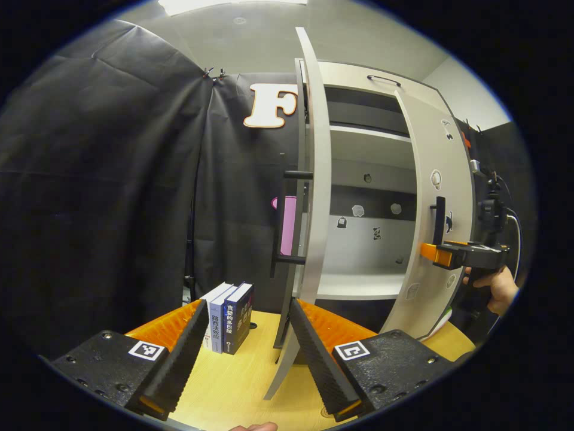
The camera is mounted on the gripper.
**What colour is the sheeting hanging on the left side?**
The sheeting is black.

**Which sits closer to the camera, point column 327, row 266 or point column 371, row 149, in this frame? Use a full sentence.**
Between point column 327, row 266 and point column 371, row 149, the lens is nearest to point column 371, row 149.

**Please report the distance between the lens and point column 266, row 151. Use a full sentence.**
By my estimate, point column 266, row 151 is 74.5 centimeters from the camera.

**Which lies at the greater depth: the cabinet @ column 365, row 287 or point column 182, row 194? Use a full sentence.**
Between the cabinet @ column 365, row 287 and point column 182, row 194, the object deeper in the scene is point column 182, row 194.

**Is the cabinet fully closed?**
No, it is open.

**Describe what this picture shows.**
A wide-angle view from a gripper shows an open light-coloured cabinet with shelves, a few upright books on a yellowish surface, black sheeting behind, and a hand with another gripper at the right.

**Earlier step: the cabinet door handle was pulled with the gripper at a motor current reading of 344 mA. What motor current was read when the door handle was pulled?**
344 mA

